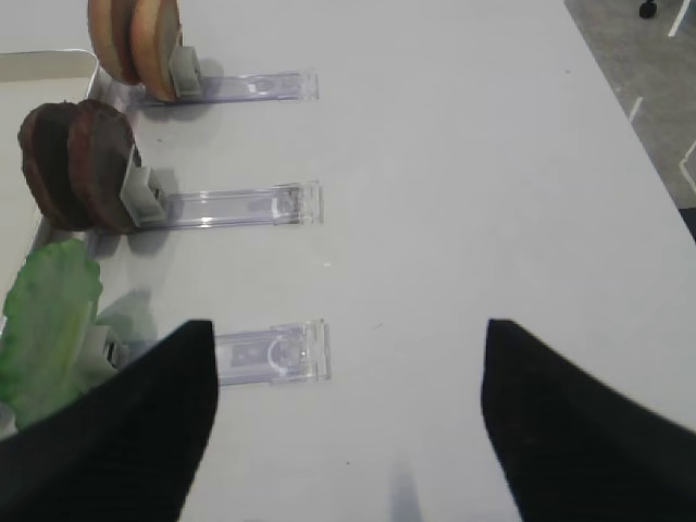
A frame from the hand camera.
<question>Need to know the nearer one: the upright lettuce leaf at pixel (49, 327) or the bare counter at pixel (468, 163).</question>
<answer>The upright lettuce leaf.</answer>
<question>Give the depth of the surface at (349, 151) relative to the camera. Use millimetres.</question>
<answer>449mm.</answer>
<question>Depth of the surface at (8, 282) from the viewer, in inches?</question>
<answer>14.9in.</answer>
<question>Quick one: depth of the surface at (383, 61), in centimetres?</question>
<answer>52.2cm.</answer>
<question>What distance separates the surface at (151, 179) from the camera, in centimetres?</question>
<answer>38.5cm.</answer>
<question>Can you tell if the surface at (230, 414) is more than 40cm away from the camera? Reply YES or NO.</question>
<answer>NO.</answer>
